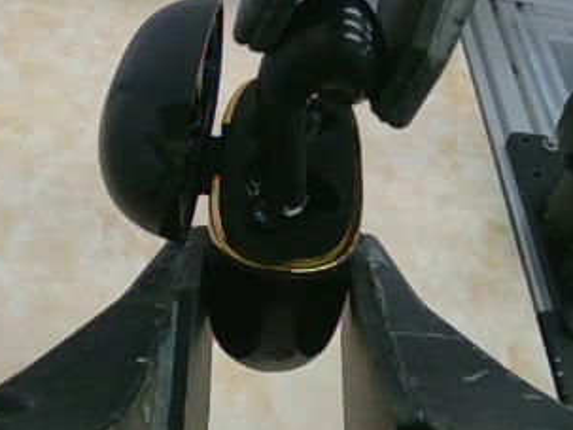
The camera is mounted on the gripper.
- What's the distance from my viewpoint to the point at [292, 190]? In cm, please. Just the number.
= 11.7
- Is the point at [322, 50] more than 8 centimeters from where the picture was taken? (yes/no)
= Yes
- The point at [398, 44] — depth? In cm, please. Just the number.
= 10.2
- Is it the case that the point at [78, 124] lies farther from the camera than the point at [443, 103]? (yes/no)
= No
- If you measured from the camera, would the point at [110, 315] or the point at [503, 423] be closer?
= point at [503, 423]
